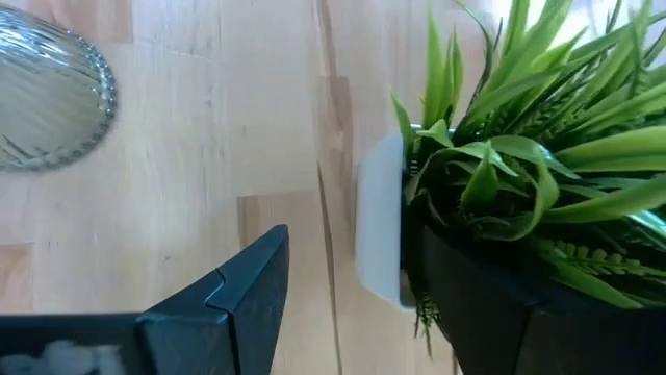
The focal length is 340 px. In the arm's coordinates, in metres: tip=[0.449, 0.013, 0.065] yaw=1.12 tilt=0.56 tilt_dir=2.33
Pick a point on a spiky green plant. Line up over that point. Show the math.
Spiky green plant: at (567, 103)
Where the gripper would land: (322, 242)
Gap right in the image ~ 0.048 m
Gap up in the image ~ 0.038 m
Image right, in the arm's axes = (cos(yaw), sin(yaw)) = (cos(1.12), sin(1.12)) = (0.436, 0.900)
Image up, in the arm's axes = (-sin(yaw), cos(yaw)) = (-0.900, 0.436)
Move = gap right * image right + gap up * image up = 0.048 * (0.436, 0.900) + 0.038 * (-0.900, 0.436) = (-0.013, 0.060) m
Goal = tip + move = (0.449, 0.013) + (-0.013, 0.060) = (0.436, 0.073) m
Length of the move = sqrt((-0.013)**2 + 0.060**2) = 0.061 m
Already lined up (within 0.02 m)? 0.061 >= 0.02, so no
